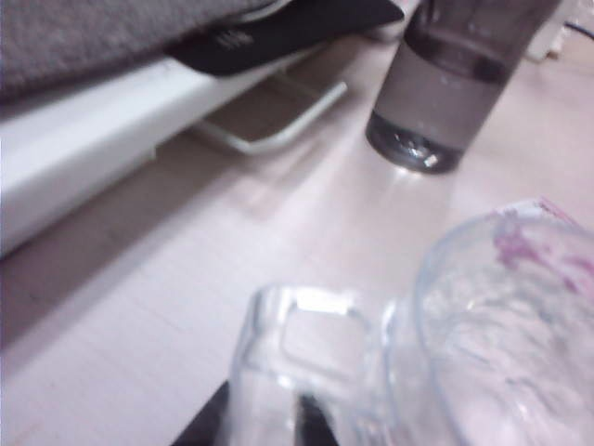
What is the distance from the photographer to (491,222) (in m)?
0.246

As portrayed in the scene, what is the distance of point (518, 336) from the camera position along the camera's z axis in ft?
0.638

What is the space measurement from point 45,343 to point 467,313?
6.90 inches

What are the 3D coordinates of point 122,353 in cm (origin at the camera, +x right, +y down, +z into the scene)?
(-6.7, 4.7, 15.5)

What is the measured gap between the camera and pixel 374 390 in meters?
0.165

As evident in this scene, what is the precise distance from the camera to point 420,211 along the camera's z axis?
0.251m

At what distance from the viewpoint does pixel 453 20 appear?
223 millimetres

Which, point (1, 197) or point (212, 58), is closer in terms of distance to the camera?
point (1, 197)

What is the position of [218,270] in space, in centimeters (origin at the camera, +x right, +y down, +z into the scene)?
(-3.9, 2.1, 18.9)

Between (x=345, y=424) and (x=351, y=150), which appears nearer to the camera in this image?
(x=345, y=424)

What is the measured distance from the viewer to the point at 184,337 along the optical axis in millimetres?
164

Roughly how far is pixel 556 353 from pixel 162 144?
22.6 cm

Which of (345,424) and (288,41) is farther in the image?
(288,41)

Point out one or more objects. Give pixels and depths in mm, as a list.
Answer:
- bottle (445, 84): 244 mm

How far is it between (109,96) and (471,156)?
245 millimetres

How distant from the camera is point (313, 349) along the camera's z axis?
0.172m

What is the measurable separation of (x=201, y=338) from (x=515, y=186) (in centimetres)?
23.6

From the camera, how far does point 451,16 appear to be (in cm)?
22.2
